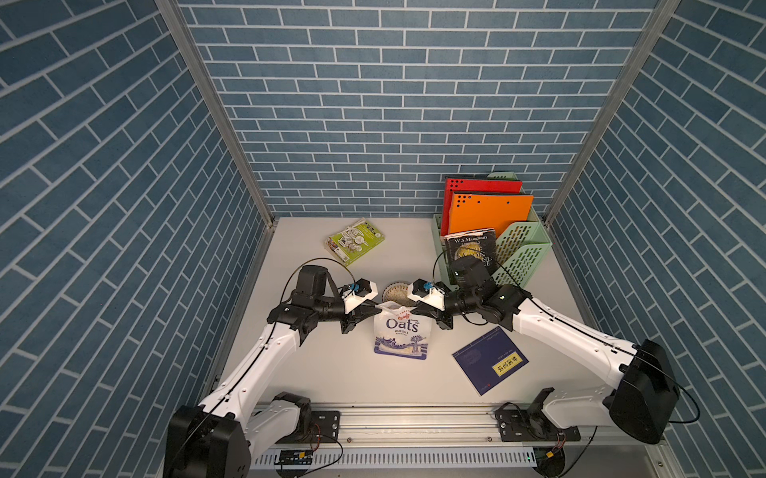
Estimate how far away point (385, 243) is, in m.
1.149
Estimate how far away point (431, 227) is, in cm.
118.7
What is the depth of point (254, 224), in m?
1.171
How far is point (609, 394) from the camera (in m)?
0.504
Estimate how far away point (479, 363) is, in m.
0.853
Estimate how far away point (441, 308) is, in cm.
67.8
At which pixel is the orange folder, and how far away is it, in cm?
(468, 212), 90.4 cm
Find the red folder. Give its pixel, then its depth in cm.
(453, 186), 93.6 cm
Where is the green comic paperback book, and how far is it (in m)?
(347, 244), 1.106 m
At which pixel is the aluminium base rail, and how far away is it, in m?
(365, 428), 0.764 m
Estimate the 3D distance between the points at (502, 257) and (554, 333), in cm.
48.1
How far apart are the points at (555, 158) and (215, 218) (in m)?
1.164
